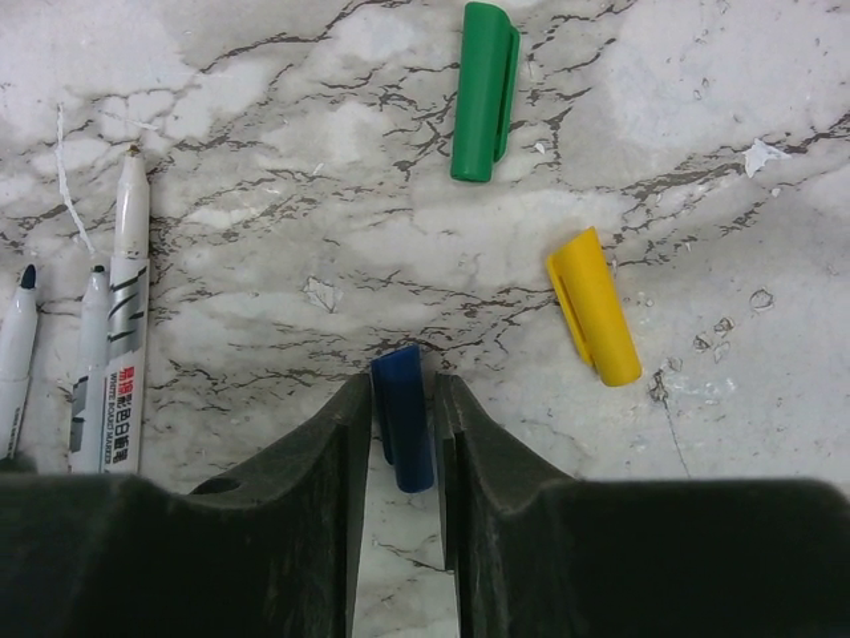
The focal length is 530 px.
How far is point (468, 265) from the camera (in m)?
0.146
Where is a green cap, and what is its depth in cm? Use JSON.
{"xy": [492, 39], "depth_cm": 12.6}
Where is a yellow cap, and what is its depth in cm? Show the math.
Location: (579, 273)
Opposite edges: (568, 242), (620, 385)
Size in pixels = sqrt((620 - 568)^2 + (385 - 242)^2) = 152 px
Actual size: about 4.0 cm
Distance = focal length * actual size / size in pixels = 530 * 4.0 / 152 = 13.9 cm
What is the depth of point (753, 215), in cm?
13.6
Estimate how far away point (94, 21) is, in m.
0.145
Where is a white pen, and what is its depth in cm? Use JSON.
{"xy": [21, 318], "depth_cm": 15.7}
